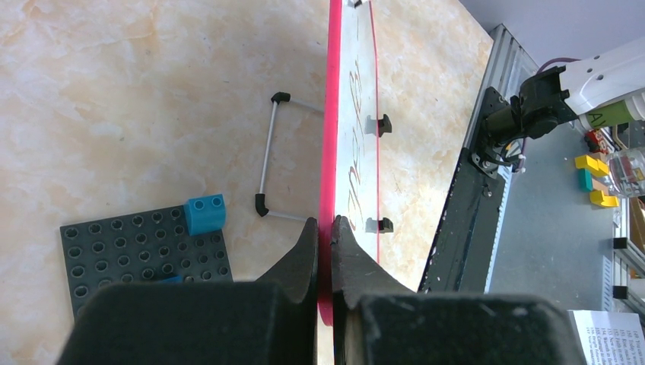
Is the dark studded baseplate sitting left or right of the fingertips? Answer: left
Would the gripper have to move left or right to meet the blue brick at [204, 208]? Answer: left
Along the gripper's pointing direction, would the dark studded baseplate lie beyond a 80 millimetres advance? Answer: no
